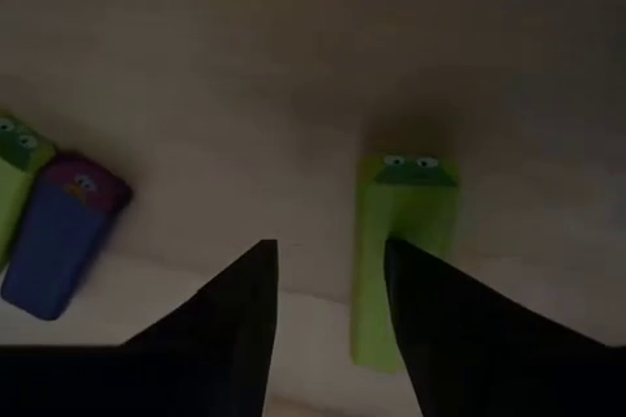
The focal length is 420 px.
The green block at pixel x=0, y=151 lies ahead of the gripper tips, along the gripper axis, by 2 cm.
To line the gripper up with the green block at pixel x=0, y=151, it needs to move 9 cm left.
